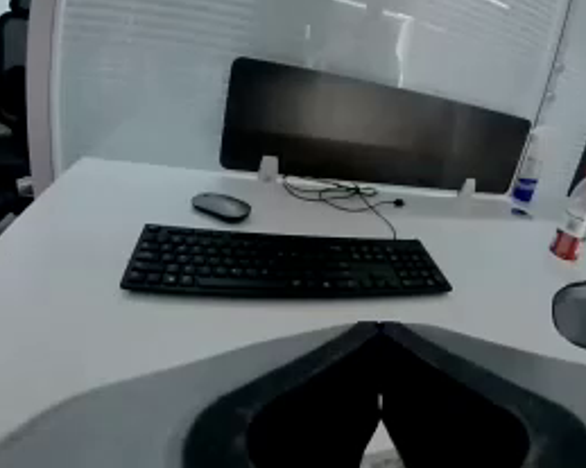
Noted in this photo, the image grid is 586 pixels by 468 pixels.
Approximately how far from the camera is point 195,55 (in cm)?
64.0

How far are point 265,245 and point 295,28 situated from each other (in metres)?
0.454

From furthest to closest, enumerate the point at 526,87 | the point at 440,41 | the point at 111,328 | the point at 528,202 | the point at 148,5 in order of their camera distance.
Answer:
the point at 528,202 > the point at 526,87 > the point at 440,41 > the point at 148,5 > the point at 111,328

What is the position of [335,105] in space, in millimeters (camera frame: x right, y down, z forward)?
(84, -271, 681)

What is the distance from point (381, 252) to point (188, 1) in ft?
1.975

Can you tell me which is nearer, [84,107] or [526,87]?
[84,107]

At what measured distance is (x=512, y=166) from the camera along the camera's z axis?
2.708 ft

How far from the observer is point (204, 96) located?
2.244 ft

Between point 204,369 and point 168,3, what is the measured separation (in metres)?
0.729

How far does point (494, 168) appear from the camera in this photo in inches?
32.40

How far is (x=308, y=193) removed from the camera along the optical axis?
0.737m

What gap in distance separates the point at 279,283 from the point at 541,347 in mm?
372

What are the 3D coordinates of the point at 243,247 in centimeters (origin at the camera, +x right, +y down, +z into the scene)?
(-7.0, 2.0, 49.7)

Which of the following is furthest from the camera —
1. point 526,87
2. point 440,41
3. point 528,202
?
point 528,202

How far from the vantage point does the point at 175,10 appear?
590mm

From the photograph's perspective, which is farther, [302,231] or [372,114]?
[372,114]

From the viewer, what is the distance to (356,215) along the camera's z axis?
678 mm

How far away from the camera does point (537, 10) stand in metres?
0.625

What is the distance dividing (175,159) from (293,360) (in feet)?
2.405

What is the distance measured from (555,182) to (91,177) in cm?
128.4

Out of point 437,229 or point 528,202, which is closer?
point 437,229

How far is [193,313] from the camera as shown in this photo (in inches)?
16.07

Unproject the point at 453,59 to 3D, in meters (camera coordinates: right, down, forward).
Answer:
(0.380, -0.418, 0.688)
